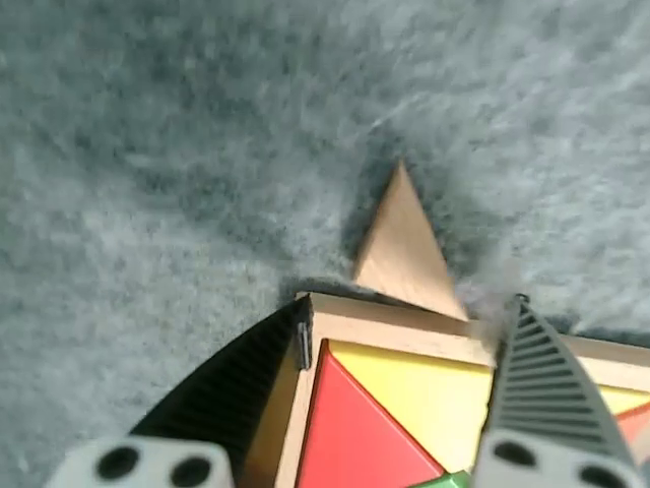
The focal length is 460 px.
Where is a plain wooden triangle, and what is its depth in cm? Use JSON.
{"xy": [402, 249], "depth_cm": 12.8}
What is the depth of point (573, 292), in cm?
13.9
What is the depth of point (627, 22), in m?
0.107
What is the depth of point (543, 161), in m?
0.122
